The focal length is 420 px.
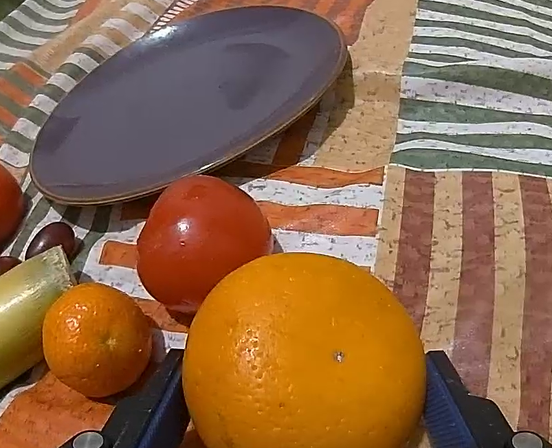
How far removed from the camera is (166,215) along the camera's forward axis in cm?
12.9

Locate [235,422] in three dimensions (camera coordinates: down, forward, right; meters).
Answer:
(0.042, 0.084, -0.009)

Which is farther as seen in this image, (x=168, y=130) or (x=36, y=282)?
(x=168, y=130)

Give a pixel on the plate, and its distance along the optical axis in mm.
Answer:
(186, 102), 237 mm

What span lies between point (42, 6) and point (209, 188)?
1.567 ft

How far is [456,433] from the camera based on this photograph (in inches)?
2.98

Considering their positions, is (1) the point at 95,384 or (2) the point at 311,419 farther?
(1) the point at 95,384

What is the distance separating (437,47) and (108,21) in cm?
26.8

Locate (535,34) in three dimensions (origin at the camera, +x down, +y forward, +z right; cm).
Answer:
(-13.4, 23.0, 17.4)

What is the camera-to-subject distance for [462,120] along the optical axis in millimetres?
193

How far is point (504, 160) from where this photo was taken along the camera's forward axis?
16.3 centimetres

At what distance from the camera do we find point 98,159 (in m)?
0.22

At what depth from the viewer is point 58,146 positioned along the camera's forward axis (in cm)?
23.2

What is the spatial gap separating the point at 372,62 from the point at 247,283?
0.17 meters

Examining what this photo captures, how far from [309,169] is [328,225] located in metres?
0.03

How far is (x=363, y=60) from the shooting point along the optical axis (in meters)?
0.22

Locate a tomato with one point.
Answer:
(203, 239)

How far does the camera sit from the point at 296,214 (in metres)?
0.16

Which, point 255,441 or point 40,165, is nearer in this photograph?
point 255,441

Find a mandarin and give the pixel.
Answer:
(95,339)
